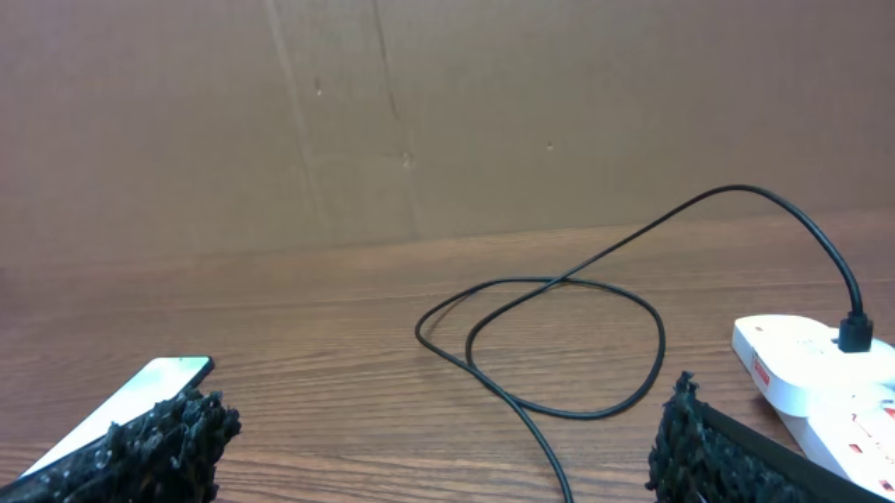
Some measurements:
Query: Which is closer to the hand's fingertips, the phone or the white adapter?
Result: the white adapter
